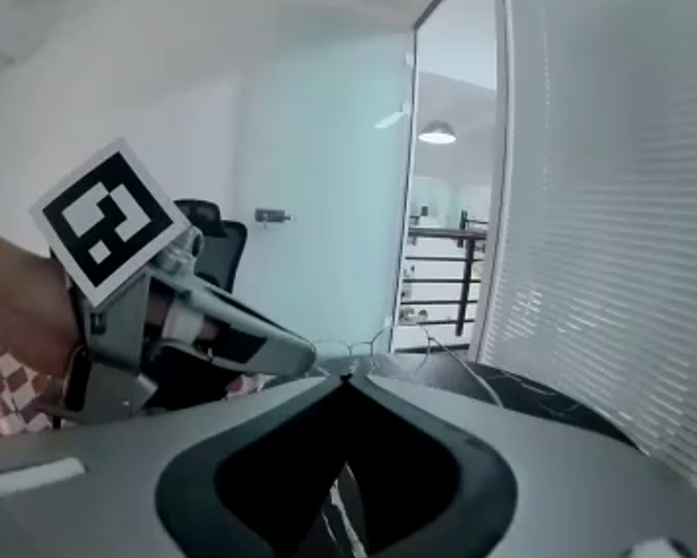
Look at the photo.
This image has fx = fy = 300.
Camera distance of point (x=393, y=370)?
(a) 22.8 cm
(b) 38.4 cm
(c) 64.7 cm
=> (c)
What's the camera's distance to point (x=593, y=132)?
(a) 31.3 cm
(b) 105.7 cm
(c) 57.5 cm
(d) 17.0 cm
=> (c)
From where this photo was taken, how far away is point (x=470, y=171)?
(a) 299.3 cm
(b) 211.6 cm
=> (b)
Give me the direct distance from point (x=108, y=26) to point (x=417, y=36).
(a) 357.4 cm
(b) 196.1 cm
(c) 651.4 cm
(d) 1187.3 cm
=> (b)
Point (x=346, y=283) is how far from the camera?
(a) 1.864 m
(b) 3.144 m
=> (a)
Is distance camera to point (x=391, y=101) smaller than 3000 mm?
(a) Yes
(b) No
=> (a)
